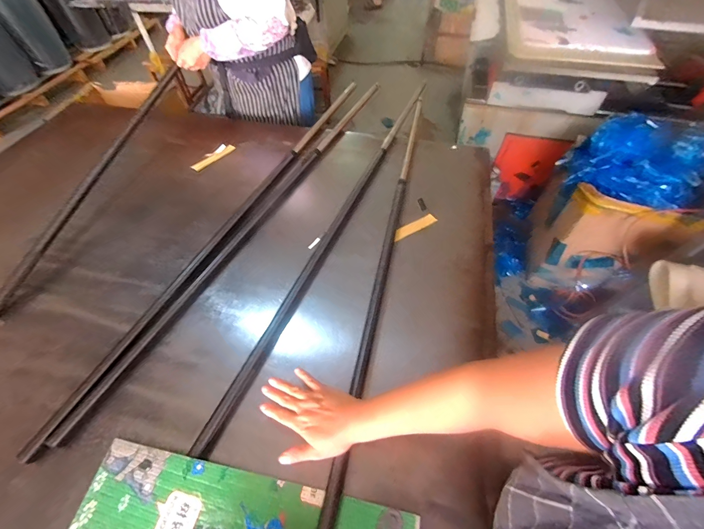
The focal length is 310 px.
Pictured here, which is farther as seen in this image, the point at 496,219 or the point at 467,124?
the point at 496,219

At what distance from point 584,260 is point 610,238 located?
5.16 inches

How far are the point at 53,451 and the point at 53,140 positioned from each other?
0.818m

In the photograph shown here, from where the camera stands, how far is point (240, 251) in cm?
72.3

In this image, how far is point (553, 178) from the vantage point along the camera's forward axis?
1.588 metres

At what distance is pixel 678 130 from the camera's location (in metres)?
1.010

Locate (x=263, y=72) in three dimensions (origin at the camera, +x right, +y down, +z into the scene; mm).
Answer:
(-284, -619, 988)

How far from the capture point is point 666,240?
3.378 ft

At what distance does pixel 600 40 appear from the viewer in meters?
1.031

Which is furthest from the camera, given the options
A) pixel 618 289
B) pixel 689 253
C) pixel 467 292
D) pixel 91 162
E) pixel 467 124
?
pixel 467 124

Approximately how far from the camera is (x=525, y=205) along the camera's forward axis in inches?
68.02

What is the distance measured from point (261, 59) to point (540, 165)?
1390 mm

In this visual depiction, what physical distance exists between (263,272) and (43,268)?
20.25 inches

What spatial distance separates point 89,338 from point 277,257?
40.4 cm

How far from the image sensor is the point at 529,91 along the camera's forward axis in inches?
51.86

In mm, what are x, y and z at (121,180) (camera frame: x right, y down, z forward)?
(-651, -238, 868)

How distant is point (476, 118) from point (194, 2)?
124.2 centimetres

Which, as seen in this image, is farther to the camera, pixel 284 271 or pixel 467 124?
pixel 467 124

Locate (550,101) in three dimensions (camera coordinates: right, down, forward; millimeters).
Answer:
(852, -699, 1320)

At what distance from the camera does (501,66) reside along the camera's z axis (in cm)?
126.5

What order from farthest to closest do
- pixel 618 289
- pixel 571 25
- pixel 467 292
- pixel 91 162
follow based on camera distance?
pixel 618 289
pixel 571 25
pixel 91 162
pixel 467 292

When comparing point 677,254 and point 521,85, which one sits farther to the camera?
point 521,85

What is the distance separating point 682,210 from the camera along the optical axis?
94.8cm
